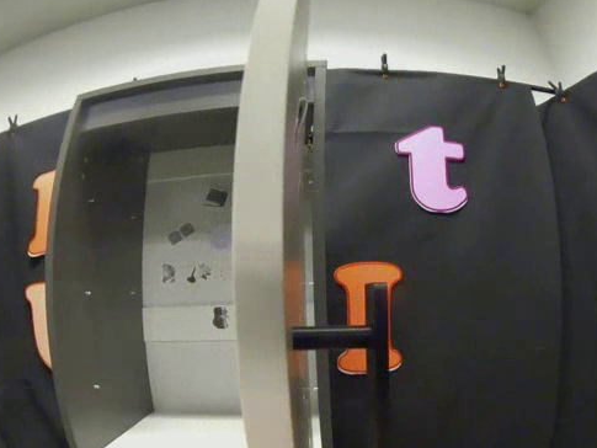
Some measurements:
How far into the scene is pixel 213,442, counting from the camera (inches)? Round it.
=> 20 in
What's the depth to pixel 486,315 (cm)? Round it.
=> 90 cm
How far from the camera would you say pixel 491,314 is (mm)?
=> 897 mm
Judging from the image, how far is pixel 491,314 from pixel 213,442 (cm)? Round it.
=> 74 cm
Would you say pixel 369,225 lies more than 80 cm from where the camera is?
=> Yes
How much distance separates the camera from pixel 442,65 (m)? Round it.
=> 1.18 m
